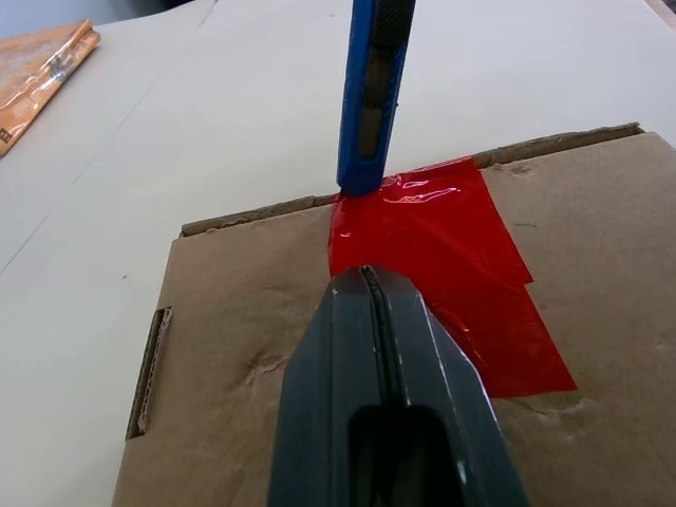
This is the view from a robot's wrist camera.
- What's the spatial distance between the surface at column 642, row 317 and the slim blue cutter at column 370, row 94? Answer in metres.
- I'd say 0.081 metres.
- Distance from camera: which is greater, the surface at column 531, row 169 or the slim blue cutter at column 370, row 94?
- That's the surface at column 531, row 169.
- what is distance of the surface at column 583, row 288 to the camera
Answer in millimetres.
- Somewhere near 98 millimetres.
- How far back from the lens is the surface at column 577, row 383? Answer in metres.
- Around 0.081 metres.
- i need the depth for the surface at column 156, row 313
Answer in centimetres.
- That's 11.6 centimetres.
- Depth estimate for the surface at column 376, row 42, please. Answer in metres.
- Its depth is about 0.089 metres.
